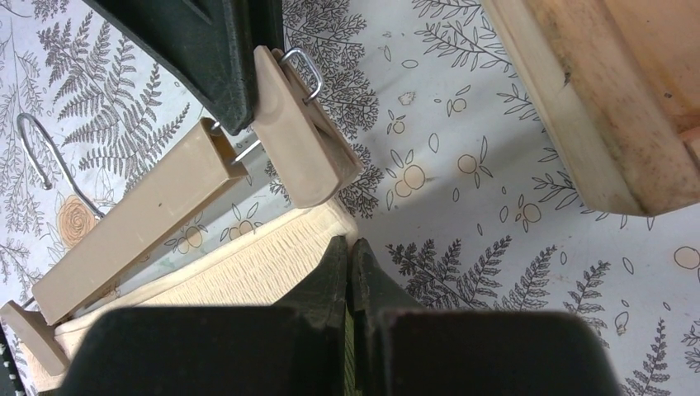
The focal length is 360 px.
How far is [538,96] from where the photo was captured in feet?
0.445

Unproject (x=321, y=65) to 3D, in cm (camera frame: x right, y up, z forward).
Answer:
(-1.6, 6.9, 18.0)

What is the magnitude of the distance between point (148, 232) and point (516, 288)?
0.561ft

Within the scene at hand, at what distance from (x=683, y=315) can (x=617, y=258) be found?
0.097 feet

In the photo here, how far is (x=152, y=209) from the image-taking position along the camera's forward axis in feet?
0.542

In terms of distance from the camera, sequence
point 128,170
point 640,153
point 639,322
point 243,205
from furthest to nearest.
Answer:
1. point 128,170
2. point 243,205
3. point 639,322
4. point 640,153

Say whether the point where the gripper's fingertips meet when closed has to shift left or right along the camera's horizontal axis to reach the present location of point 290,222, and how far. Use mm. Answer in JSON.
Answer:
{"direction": "left", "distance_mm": 26}

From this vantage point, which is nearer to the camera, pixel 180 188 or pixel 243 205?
pixel 180 188

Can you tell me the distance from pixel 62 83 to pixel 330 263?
25.4 centimetres

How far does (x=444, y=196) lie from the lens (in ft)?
0.533

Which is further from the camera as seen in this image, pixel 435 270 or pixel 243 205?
pixel 243 205

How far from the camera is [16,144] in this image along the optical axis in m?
0.260

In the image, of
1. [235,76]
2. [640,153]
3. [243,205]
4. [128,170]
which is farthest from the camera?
[128,170]

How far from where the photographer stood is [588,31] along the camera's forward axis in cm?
9.7

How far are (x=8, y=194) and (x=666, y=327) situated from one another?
402 mm

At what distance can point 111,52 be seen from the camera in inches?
8.92

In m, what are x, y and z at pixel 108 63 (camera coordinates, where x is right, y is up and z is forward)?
(-0.158, 0.090, 0.228)

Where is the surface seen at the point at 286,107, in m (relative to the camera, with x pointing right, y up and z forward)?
(-0.023, 0.032, 0.120)

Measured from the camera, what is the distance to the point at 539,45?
10.9 centimetres

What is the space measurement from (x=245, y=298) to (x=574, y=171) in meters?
0.150

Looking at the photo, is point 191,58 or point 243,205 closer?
point 191,58

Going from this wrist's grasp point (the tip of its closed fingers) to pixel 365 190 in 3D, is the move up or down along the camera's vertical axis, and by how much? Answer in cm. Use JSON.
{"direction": "up", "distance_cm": 2.3}

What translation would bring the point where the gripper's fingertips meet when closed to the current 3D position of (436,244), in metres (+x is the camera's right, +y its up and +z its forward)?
(0.039, -0.002, 0.015)

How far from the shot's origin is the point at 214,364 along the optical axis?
1.20 inches

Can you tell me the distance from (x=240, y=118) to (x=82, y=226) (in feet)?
0.624

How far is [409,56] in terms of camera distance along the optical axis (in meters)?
0.166

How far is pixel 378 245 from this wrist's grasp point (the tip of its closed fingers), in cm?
2.7
